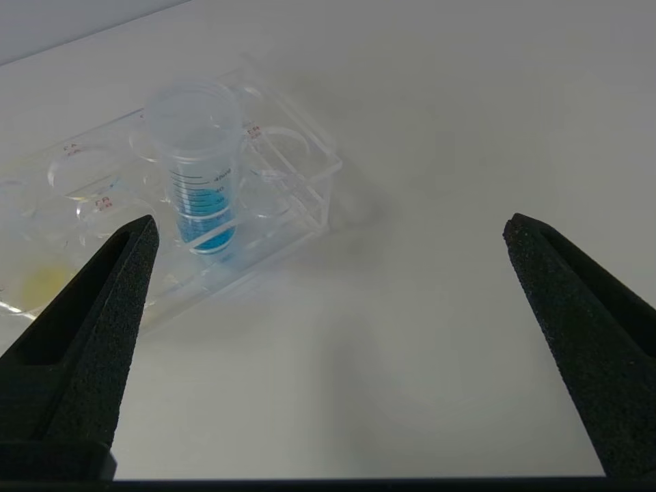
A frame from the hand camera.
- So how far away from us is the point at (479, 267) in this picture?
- 10.5 inches.
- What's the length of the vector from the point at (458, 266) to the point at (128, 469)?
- 8.0 inches.
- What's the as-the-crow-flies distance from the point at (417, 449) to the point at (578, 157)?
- 9.3 inches.
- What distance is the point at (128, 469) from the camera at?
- 7.7 inches.
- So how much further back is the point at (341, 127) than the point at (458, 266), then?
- 2.0 inches.
